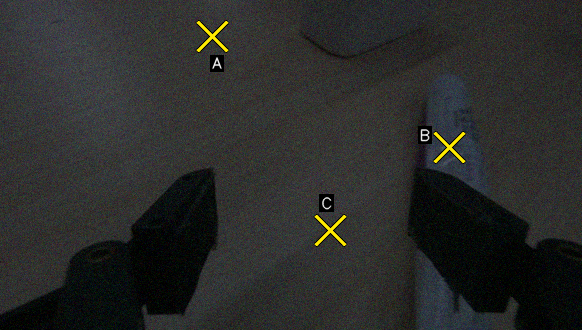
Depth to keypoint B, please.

about 16.9cm

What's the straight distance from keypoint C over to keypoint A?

about 20.3cm

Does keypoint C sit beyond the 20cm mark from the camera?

nope

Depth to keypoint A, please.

about 26.1cm

